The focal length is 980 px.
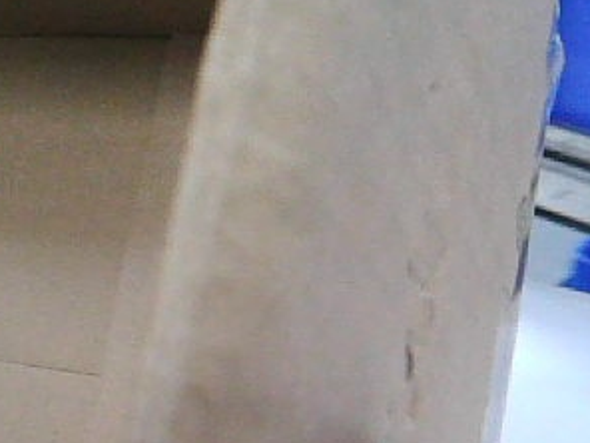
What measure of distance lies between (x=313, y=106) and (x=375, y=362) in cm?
3.5

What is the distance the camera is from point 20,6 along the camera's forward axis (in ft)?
1.209

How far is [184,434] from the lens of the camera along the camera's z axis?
72 millimetres

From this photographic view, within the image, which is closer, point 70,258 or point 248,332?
point 248,332

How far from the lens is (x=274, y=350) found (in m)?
0.079

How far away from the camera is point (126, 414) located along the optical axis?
343 millimetres

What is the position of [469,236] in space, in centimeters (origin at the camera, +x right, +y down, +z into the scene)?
(2.8, 0.2, 16.2)

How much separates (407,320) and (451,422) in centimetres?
5.1

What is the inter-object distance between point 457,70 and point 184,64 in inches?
9.90

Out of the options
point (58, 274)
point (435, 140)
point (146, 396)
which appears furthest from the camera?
point (58, 274)

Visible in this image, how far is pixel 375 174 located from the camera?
100 mm

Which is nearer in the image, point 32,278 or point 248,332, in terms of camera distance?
point 248,332

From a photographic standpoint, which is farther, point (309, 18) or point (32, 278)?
point (32, 278)

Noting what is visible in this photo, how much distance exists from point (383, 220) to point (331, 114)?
0.92 inches

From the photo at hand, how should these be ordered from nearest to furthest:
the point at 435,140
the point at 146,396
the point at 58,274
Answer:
the point at 146,396 < the point at 435,140 < the point at 58,274

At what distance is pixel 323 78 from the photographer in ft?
0.276

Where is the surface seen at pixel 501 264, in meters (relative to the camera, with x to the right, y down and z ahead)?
(0.044, 0.009, 0.214)

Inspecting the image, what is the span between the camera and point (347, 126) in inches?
3.55

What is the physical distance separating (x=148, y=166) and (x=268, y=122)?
0.295 m

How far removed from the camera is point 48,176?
1.248 feet

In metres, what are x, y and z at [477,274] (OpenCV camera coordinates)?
(0.032, 0.009, 0.178)

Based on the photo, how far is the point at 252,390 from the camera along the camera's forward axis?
0.076m
